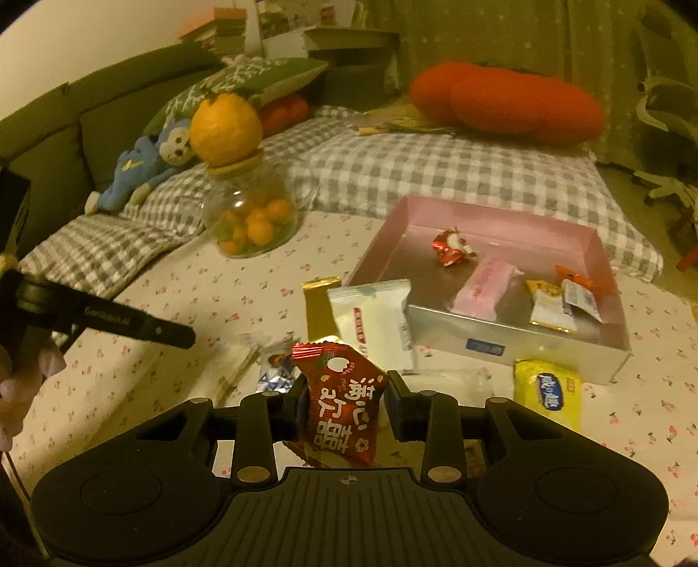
Of the two, the yellow packet at [547, 392] and the red candy at [451, 246], the one nearest the camera is the yellow packet.
Of the two, the pink box at [493, 331] and the red snack packet at [340, 403], the one nearest the camera is the red snack packet.
Of the two, the red pillow at [506, 102] and the white packet at [374, 322], the one nearest the camera is the white packet.
